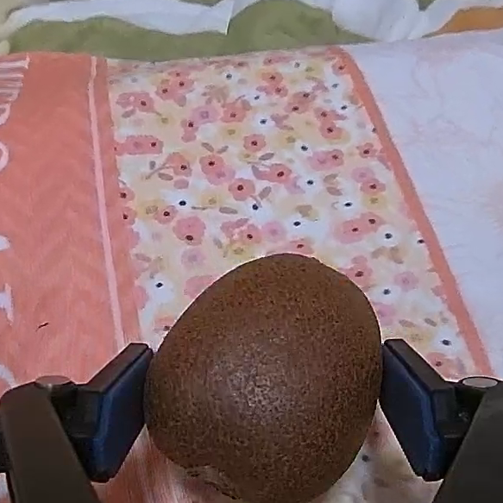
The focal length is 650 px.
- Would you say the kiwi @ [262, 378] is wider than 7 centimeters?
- No.
